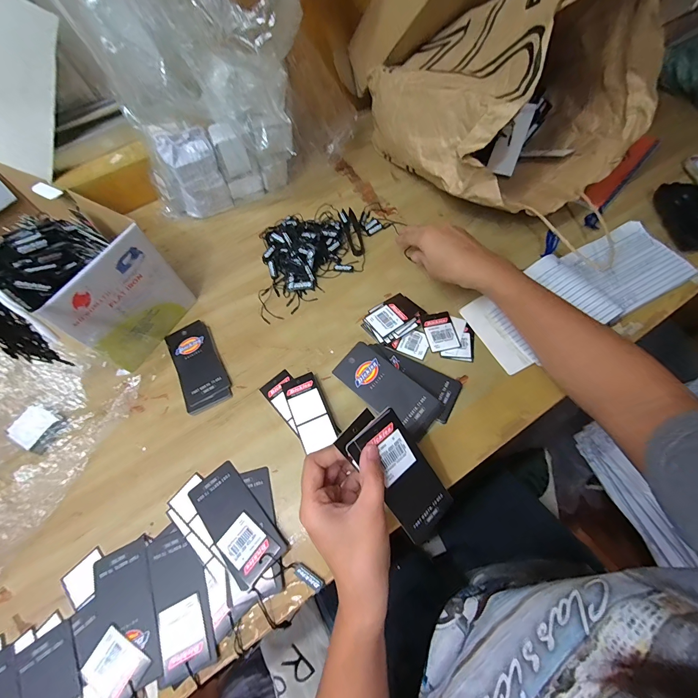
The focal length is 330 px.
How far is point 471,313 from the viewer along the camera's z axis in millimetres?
407

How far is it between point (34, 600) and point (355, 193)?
0.609 m

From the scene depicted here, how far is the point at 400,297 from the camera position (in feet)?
1.391

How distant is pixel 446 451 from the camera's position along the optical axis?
1.117 ft

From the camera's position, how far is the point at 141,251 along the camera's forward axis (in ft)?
1.159

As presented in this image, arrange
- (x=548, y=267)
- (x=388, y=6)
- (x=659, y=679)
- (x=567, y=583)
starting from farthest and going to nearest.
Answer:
1. (x=388, y=6)
2. (x=548, y=267)
3. (x=567, y=583)
4. (x=659, y=679)

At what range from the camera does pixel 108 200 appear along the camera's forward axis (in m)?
0.523

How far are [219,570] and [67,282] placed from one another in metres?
0.298

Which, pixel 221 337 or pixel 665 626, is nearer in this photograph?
pixel 665 626

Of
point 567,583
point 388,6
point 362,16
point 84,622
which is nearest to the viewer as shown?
point 567,583

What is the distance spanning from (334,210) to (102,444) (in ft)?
1.400

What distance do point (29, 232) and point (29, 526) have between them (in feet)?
0.956

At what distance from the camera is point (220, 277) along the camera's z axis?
471mm

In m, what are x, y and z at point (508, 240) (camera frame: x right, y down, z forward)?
(0.230, -0.157, 0.478)

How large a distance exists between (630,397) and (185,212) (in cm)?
61.3

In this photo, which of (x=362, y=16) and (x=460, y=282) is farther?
(x=362, y=16)

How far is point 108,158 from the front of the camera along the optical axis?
0.514m

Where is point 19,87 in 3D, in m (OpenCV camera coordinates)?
(-0.422, -0.334, 0.422)

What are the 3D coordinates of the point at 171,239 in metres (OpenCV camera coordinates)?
(-0.277, -0.171, 0.516)

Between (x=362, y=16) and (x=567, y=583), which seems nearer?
(x=567, y=583)

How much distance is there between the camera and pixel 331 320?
426mm

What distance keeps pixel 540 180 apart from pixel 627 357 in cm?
31.0

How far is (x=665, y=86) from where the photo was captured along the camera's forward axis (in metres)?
0.565
